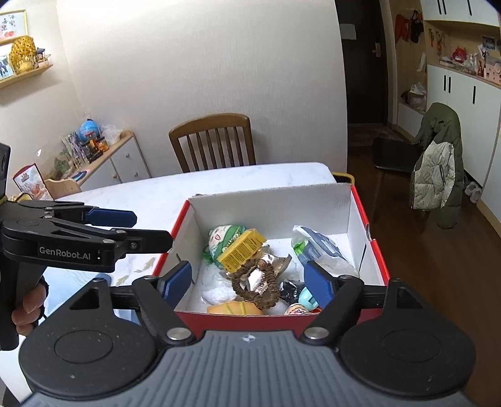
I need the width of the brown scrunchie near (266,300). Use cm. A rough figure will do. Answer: about 6cm
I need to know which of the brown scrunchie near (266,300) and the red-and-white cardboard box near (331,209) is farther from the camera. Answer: the red-and-white cardboard box
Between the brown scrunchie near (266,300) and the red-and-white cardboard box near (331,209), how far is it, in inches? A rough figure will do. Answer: about 7in
